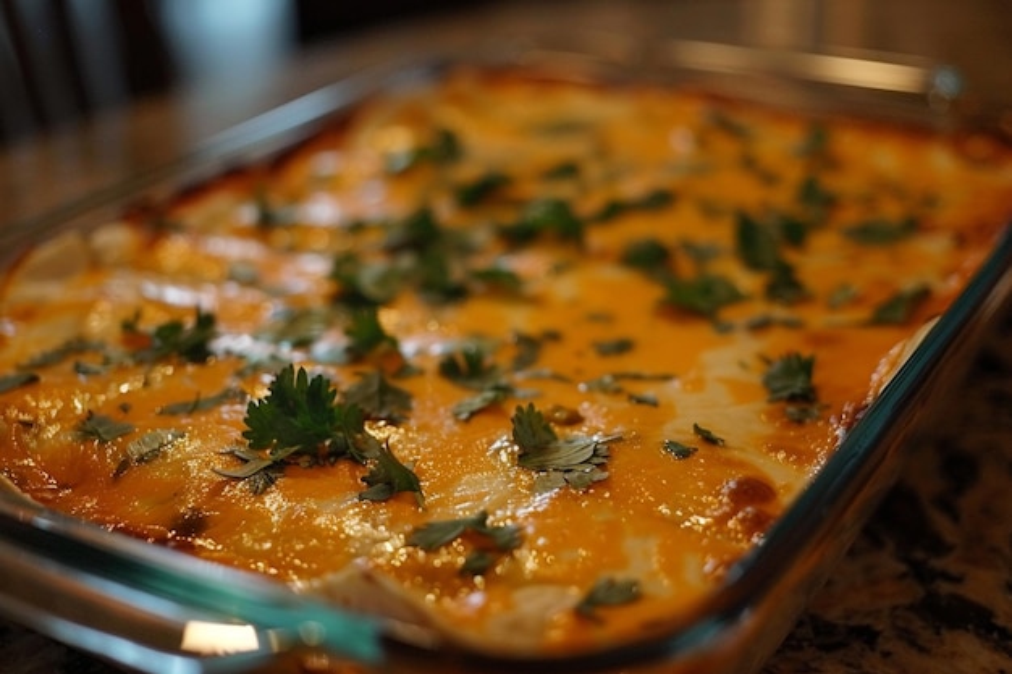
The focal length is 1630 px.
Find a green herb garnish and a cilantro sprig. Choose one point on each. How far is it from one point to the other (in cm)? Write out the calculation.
Green herb garnish: pixel (477, 534), depth ≈ 33.6 cm
Cilantro sprig: pixel (314, 437), depth ≈ 36.6 cm
Offset across the image ≈ 4.1 cm
Depth offset = 36.6 - 33.6 = 3.0 cm
Total distance = sqrt(offset across the image^2 + depth offset^2) = sqrt(4.1^2 + 3.0^2) = 5.1 cm
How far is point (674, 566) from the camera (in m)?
0.325
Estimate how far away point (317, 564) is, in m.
0.334
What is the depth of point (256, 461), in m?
0.364
